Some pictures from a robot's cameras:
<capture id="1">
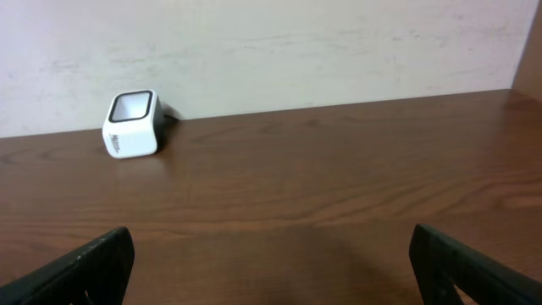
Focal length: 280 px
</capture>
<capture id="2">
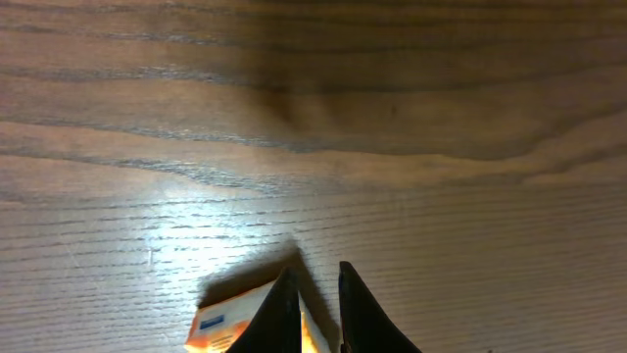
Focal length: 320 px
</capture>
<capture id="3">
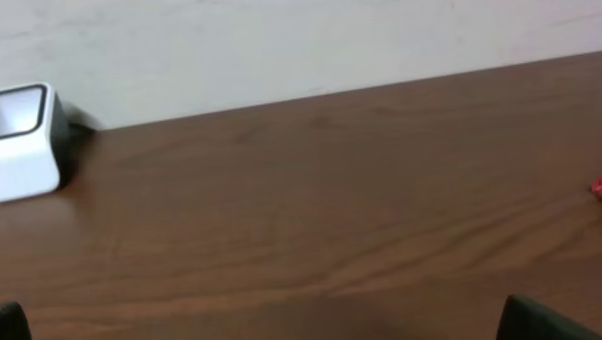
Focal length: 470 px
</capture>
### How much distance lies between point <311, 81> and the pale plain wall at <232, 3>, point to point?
Approx. 14.1 centimeters

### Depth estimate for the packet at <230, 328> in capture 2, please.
Approx. 14.6 centimeters

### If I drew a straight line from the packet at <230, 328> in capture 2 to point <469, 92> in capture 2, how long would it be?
Approx. 15.8 centimeters

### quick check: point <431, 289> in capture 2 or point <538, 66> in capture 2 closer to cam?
Point <538, 66> in capture 2

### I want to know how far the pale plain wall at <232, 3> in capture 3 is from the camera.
Approx. 55.4 centimeters

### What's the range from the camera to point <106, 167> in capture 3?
Approx. 52.1 centimeters

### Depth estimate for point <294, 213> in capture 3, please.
Approx. 41.0 centimeters

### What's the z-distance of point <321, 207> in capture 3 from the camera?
Approx. 41.2 centimeters

